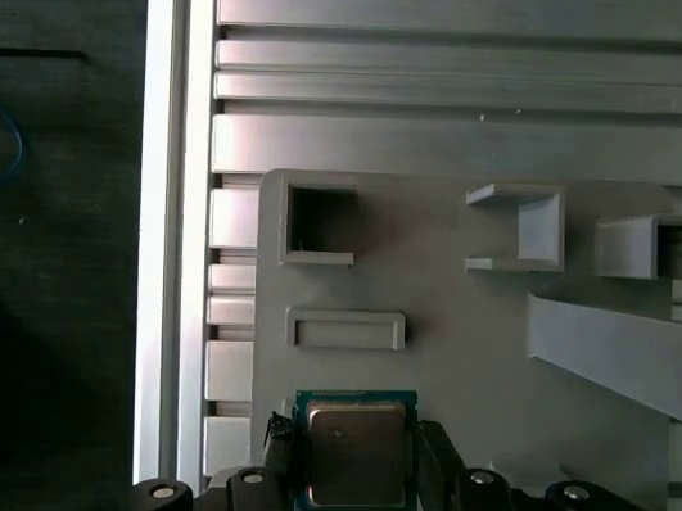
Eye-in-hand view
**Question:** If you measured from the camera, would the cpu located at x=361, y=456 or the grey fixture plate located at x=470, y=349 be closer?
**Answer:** From the camera's viewpoint, the closer of the cpu located at x=361, y=456 and the grey fixture plate located at x=470, y=349 is the cpu.

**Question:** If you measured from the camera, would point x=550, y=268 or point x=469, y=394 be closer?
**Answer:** From the camera's viewpoint, the closer of point x=550, y=268 and point x=469, y=394 is point x=550, y=268.

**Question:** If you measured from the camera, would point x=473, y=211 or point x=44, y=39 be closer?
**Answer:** From the camera's viewpoint, the closer of point x=473, y=211 and point x=44, y=39 is point x=473, y=211.

